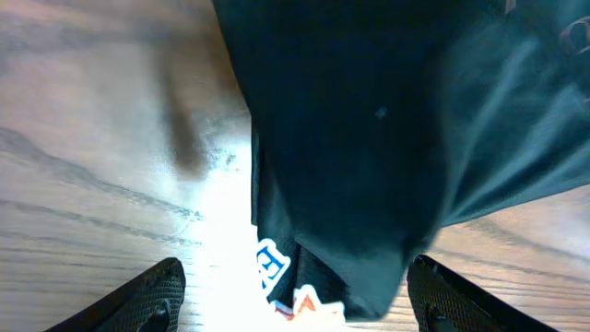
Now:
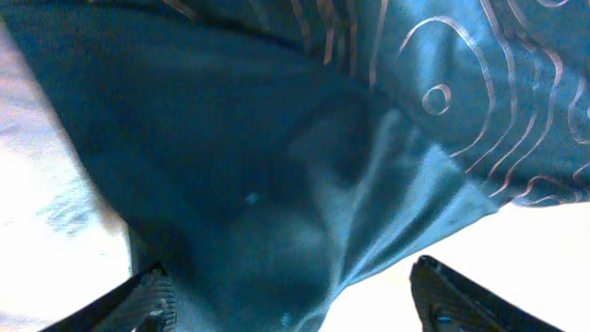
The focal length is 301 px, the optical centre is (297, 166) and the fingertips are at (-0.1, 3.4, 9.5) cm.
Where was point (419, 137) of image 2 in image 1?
[556, 74]
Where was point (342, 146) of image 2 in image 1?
[468, 74]
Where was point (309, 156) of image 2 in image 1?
[441, 77]
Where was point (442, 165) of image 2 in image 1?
[574, 109]
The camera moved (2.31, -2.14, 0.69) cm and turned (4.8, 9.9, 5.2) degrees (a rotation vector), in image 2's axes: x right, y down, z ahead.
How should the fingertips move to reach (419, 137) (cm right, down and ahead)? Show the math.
Same point in image 1: (556, 74)
Lens distortion: small
Without the rotation = (556, 74) rotated by (-4.8, -9.9, -5.2) degrees = (465, 92)
Disparity in x = 465 − 419 = 46 px
Pixels from centre = 465 − 297 = 168 px
Depth = (focal length × move right − pixels from centre × move ahead) / disparity = (301 × 2.31 − 168 × 0.69) / 46 = (695.31 − 115.92) / 46 = 579.39 / 46 = 12.6 cm
Right of the camera = (x − centre x) × depth / focal length = (419 − 297) × 12.6 / 301 = 5.1 cm
Down from the camera = (y − centre y) × depth / focal length = (137 − 166) × 12.6 / 301 = -1.2 cm
From the fingertips = (right, down, depth) − fingertips = (5.1, -1.2, 12.6) − (-0.1, 3.4, 9.5) = (5.2, -4.6, 3.1) cm
Between the fingers? no
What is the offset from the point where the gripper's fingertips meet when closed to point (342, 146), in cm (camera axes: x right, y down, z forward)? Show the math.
Same point in image 1: (468, 74)
Lens distortion: small
Without the rotation = (468, 74) rotated by (-4.8, -9.9, -5.2) degrees = (395, 95)
Disparity in x = 395 − 342 = 53 px
Pixels from centre = 395 − 297 = 98 px
Depth = (focal length × move right − pixels from centre × move ahead) / disparity = (301 × 2.31 − 98 × 0.69) / 53 = (695.31 − 67.62) / 53 = 627.69 / 53 = 11.8 cm
Right of the camera = (x − centre x) × depth / focal length = (342 − 297) × 11.8 / 301 = 1.8 cm
Down from the camera = (y − centre y) × depth / focal length = (146 − 166) × 11.8 / 301 = -0.8 cm
From the fingertips = (right, down, depth) − fingertips = (1.8, -0.8, 11.8) − (-0.1, 3.4, 9.5) = (1.9, -4.2, 2.3) cm
Between the fingers? no
